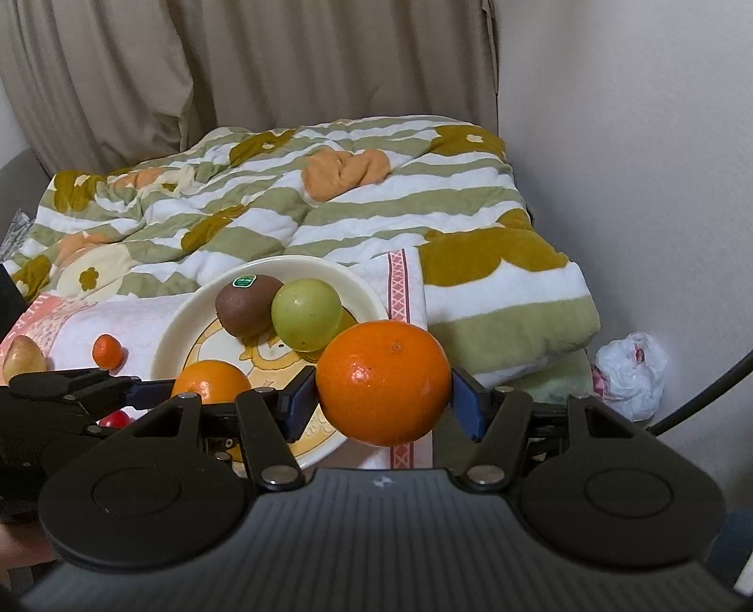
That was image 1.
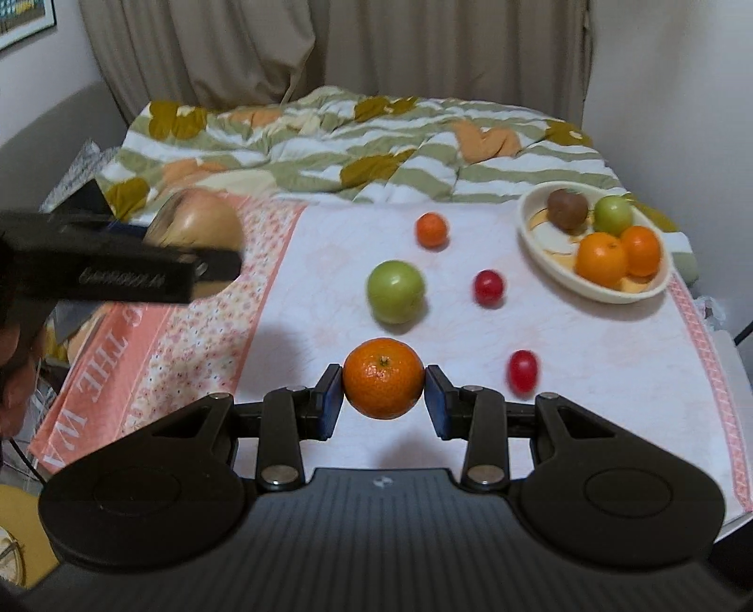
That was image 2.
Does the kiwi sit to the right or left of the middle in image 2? right
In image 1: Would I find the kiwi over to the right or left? left
